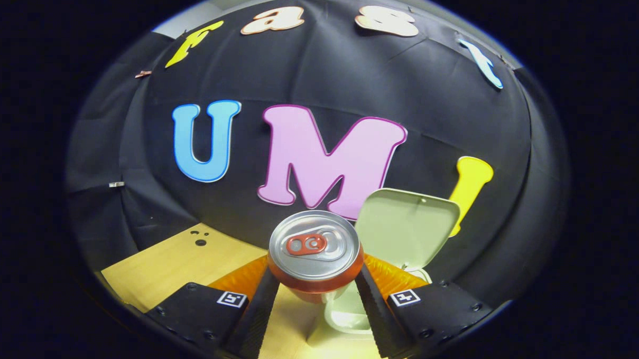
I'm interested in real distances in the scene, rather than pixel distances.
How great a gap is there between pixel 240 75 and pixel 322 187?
432mm

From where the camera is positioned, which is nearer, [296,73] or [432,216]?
[432,216]

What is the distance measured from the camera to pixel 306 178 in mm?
428

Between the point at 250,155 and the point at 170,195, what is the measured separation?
57.5 centimetres

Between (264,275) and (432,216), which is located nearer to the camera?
(264,275)

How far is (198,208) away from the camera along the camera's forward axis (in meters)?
0.615

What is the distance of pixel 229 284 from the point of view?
0.074 meters

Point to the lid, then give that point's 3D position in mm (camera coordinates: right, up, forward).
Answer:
[408, 227], at (153, -93, 252)

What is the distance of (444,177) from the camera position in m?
0.354

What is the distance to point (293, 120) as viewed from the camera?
1.254 feet

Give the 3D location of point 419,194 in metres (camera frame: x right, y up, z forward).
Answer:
(0.156, -0.026, 0.231)

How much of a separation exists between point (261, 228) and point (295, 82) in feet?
1.761

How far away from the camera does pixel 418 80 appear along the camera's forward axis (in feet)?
0.977

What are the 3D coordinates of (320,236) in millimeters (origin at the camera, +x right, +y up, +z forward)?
(1, -36, 89)

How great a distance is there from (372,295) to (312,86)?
434 mm

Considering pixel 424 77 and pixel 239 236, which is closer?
pixel 424 77

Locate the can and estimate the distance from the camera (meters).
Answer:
(315, 254), 0.082 meters

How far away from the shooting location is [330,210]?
0.449 meters

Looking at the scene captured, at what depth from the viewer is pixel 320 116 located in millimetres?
372
